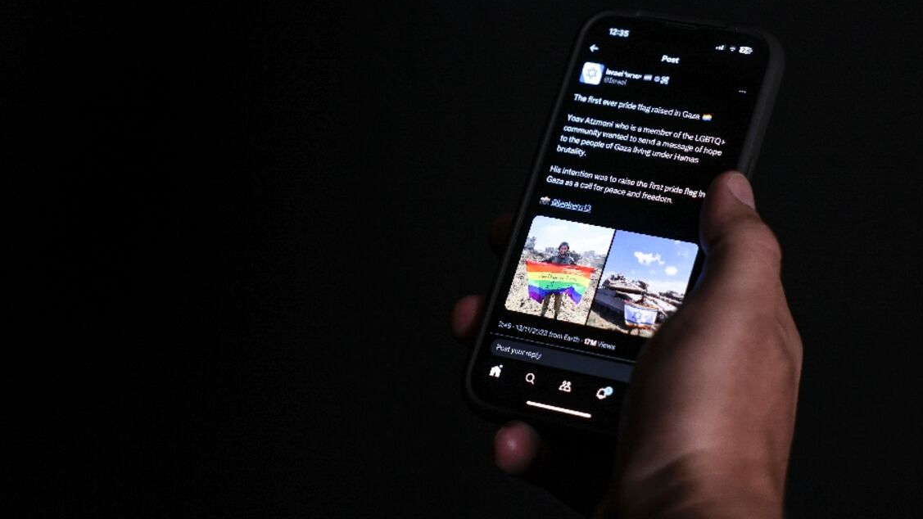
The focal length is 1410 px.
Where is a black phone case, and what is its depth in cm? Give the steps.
Pixel: (528, 189)
Edges: (472, 406), (730, 25)
Size in pixels = √((730 − 472)² + (406 − 25)²) = 460 px
Physical size ≈ 15.5 cm
Depth = focal length × physical size / size in pixels = 1410 × 15.5 / 460 = 47.5 cm
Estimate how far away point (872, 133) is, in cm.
58.0
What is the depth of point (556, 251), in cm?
48.6
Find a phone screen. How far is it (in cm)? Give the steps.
Pixel: (616, 213)
Edges: (524, 414), (700, 24)
Size in pixels = √((700 − 524)² + (414 − 24)²) = 428 px
Physical size ≈ 14.7 cm
Depth = focal length × physical size / size in pixels = 1410 × 14.7 / 428 = 48.4 cm
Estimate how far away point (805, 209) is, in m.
0.583
